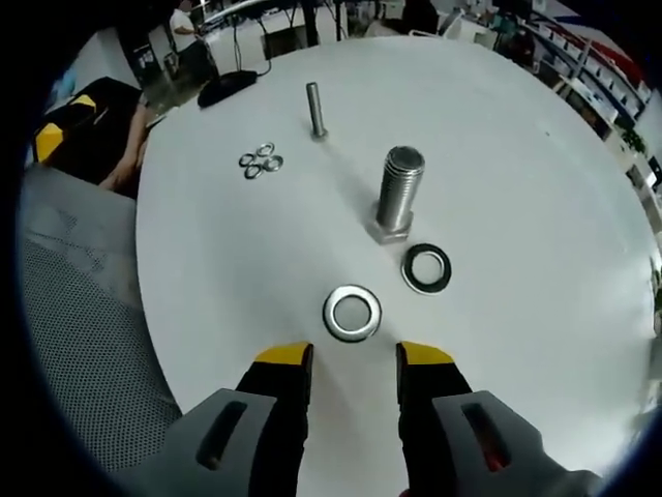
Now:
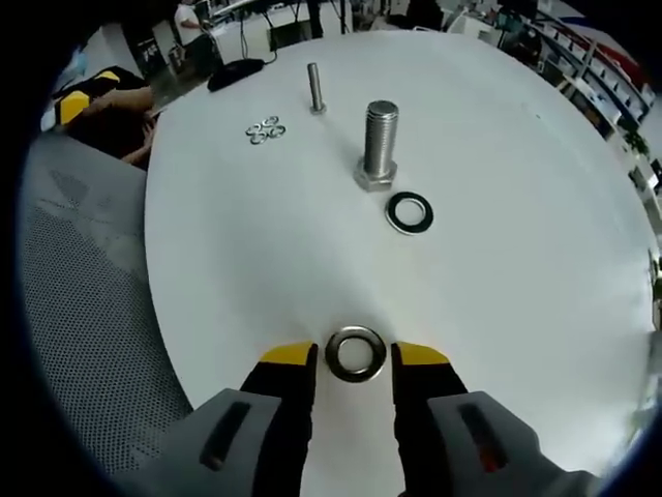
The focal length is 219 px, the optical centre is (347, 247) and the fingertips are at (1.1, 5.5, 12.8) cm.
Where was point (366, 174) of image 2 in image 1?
[380, 226]
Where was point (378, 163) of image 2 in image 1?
[394, 217]
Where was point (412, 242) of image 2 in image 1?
[430, 299]
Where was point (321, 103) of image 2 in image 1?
[322, 128]
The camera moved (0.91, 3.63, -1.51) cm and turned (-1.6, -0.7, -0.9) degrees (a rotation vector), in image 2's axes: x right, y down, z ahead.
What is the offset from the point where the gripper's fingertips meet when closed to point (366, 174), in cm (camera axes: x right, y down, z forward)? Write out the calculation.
In image 1: (380, 226)
Lens distortion: small
Corrected for the turn = (380, 226) rotated by (1.6, 0.7, 0.9) degrees = (383, 220)
Disparity in y = 220 - 174 = 46 px
Pixels from centre = 220 - 247 = -27 px
Depth = (focal length * move down - pixels from centre * move ahead) / disparity = (219 * 3.63 - (-27) * (-1.51)) / 46 = (794.97 - 40.77) / 46 = 754.2 / 46 = 16.4 cm
Right of the camera ~ 1.5 cm
Down from the camera ~ -5.7 cm
From the fingertips = (right, down, depth) - fingertips = (1.5, -5.7, 16.4) - (1.1, 5.5, 12.8) = (0.4, -11.2, 3.6) cm
Would closing now pinch that exact spot? no
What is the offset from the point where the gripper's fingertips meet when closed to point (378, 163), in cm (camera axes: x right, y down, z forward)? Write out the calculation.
In image 1: (394, 217)
Lens distortion: too large to triangulate
Depth by eye ~ 14.1 cm
Right of the camera ~ 2.1 cm
Down from the camera ~ -5.8 cm
From the fingertips = (right, down, depth) - fingertips = (2.1, -5.8, 14.1) - (1.1, 5.5, 12.8) = (1.0, -11.3, 1.3) cm
Would closing now pinch that exact spot? no
